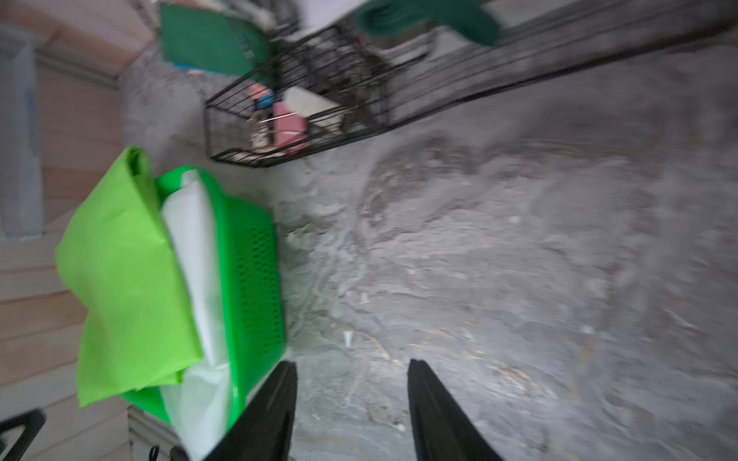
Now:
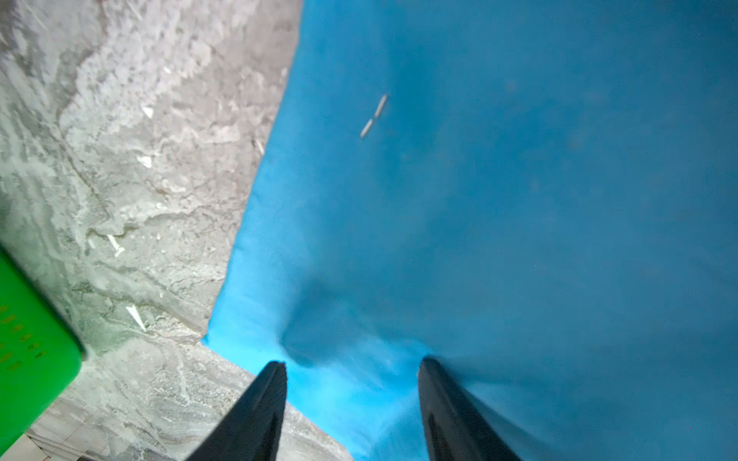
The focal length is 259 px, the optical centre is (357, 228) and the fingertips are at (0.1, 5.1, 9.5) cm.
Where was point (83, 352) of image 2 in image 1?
[281, 350]
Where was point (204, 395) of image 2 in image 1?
[366, 401]
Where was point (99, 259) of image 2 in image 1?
[346, 301]
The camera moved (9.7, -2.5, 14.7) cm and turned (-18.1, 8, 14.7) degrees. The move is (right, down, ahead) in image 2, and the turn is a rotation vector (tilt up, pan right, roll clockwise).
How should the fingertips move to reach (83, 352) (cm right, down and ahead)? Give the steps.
Same point in image 1: (281, 350)
Lens distortion: small
Corrected for the turn = (281, 350) rotated by (18.1, -8, -14.7) degrees = (272, 282)
Disparity in x = 272 - 83 = 189 px
Pixels from centre = 272 - 357 = -85 px
Depth = (focal length × move right - pixels from centre × move ahead) / disparity = (259 × 9.7 - (-85) × 14.7) / 189 = (2512.3 - (-1249.5)) / 189 = 3761.8 / 189 = 19.9 cm
Right of the camera ≈ -21.1 cm
Down from the camera ≈ 9.0 cm
Offset = (right, down, depth) - fingertips = (-21.1, 9.0, 19.9) - (0.1, 5.1, 9.5) = (-21.2, 3.9, 10.4) cm
Between the fingers? no
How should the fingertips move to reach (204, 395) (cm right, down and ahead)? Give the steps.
Same point in image 1: (366, 401)
Lens distortion: small
Corrected for the turn = (366, 401) rotated by (18.1, -8, -14.7) degrees = (359, 298)
Disparity in x = 359 - 204 = 155 px
Pixels from centre = 359 - 357 = 2 px
Depth = (focal length × move right - pixels from centre × move ahead) / disparity = (259 × 9.7 - 2 × 14.7) / 155 = (2512.3 - 29.4) / 155 = 2482.9 / 155 = 16.0 cm
Right of the camera ≈ -9.5 cm
Down from the camera ≈ 9.7 cm
Offset = (right, down, depth) - fingertips = (-9.5, 9.7, 16.0) - (0.1, 5.1, 9.5) = (-9.6, 4.6, 6.5) cm
Between the fingers? no
